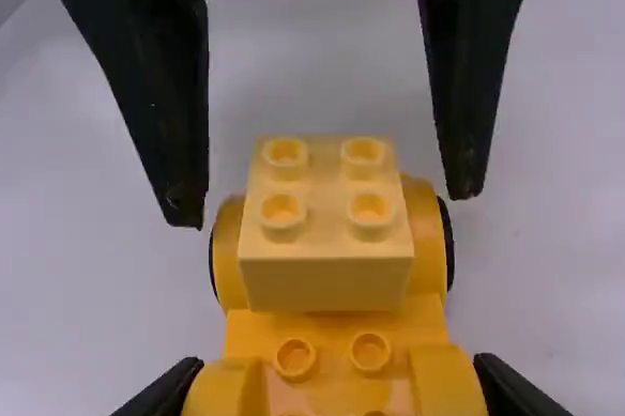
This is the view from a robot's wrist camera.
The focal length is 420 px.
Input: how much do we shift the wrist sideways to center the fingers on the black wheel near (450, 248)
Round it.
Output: right: 3 cm
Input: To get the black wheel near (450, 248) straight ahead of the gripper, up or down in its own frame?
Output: up
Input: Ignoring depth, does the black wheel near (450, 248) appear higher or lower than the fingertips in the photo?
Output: higher
